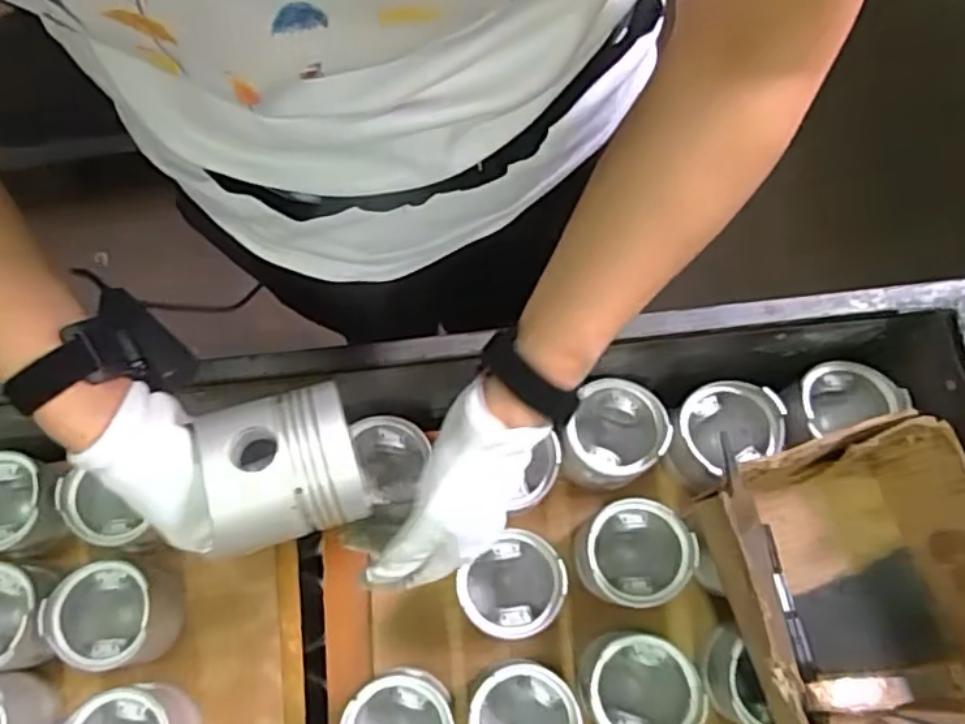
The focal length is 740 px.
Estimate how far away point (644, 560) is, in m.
0.595
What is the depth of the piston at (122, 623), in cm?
63.3
